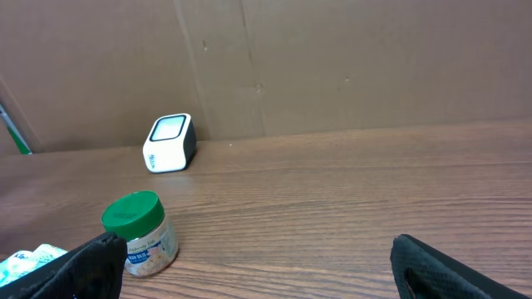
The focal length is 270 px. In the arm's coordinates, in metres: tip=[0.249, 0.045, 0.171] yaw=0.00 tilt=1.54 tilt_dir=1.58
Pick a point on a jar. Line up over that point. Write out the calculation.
Jar: at (134, 217)
Going straight down, the gripper lands: below the image
Error right in the image ≈ -0.165 m
Error up in the image ≈ 0.163 m
Image right, in the arm's axes = (cos(yaw), sin(yaw)) = (cos(0.00), sin(0.00)) = (1.000, 0.000)
Image up, in the arm's axes = (-sin(yaw), cos(yaw)) = (0.000, 1.000)
Move = error right × image right + error up × image up = -0.165 × (1.000, 0.000) + 0.163 × (0.000, 1.000) = (-0.165, 0.163) m
New position = tip + move = (0.249, 0.045) + (-0.165, 0.163) = (0.084, 0.208) m
Length of the move = √((-0.165)² + 0.163²) = 0.232 m
Lined up before moving (within 0.02 m)? 0.232 ≥ 0.02, so no
